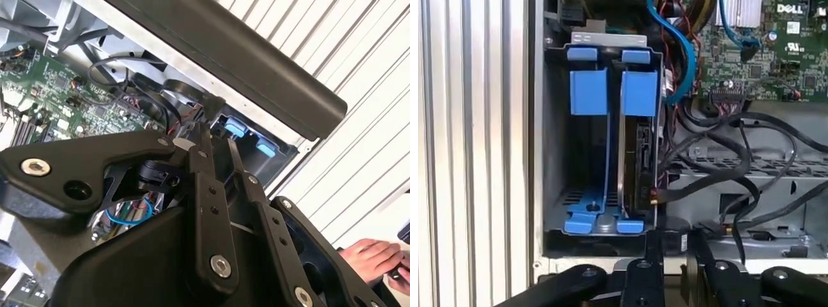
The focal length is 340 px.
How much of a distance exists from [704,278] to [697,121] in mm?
234

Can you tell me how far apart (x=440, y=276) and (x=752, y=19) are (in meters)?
0.418

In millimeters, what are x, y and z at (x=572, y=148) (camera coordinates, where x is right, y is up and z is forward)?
(-43, 5, 294)

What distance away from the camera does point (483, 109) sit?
13.83 inches

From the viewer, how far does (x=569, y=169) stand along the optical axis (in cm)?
28.9

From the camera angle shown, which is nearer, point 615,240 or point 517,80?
point 615,240

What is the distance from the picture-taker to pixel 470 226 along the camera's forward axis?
370 millimetres

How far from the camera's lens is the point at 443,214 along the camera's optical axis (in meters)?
0.367

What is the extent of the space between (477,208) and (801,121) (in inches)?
14.05

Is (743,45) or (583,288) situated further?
(743,45)

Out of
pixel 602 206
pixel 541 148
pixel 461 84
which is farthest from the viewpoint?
pixel 461 84

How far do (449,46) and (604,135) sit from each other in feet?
0.581

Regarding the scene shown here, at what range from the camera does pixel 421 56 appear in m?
0.342

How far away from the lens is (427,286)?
14.91 inches

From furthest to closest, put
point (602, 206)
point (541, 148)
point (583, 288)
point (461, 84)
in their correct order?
1. point (461, 84)
2. point (602, 206)
3. point (541, 148)
4. point (583, 288)

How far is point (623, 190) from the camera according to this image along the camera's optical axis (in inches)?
8.44

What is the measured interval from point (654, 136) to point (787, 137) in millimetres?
207

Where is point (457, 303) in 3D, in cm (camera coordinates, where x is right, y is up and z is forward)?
(-17.9, -16.2, 38.2)

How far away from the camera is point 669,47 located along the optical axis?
270 mm

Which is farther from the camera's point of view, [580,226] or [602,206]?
[602,206]

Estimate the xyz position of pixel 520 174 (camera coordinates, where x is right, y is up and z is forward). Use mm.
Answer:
(-107, -21, 360)

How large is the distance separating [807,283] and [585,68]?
15.6 cm

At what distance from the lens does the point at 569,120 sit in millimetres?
278
